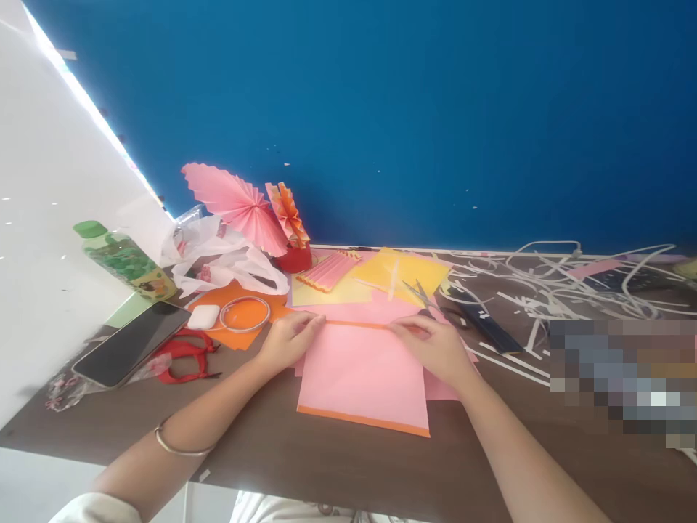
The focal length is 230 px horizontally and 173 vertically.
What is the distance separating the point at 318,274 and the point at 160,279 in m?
0.290

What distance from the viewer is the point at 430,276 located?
0.502 metres

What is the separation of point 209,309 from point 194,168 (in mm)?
294

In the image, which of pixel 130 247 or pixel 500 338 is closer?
pixel 130 247

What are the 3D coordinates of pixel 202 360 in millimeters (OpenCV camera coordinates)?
(-210, 193, 304)

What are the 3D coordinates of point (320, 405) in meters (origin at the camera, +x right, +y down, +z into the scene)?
(-0.036, 0.241, 0.291)

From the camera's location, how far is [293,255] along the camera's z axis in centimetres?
45.3

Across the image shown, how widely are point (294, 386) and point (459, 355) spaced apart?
0.210m

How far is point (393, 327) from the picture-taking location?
32.3 centimetres

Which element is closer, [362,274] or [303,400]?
[303,400]

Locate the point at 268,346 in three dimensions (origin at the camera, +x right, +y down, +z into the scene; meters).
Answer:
(-0.099, 0.143, 0.277)

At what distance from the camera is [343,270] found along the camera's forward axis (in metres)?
0.489

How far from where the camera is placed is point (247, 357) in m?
0.328

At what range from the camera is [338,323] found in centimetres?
32.0

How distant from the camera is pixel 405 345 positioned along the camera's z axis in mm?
315

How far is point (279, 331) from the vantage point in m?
0.285

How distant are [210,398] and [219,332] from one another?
129mm

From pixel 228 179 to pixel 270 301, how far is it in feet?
0.907

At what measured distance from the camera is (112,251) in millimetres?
275

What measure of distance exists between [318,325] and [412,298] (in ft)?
0.674

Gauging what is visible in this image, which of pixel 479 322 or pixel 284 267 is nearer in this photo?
pixel 479 322
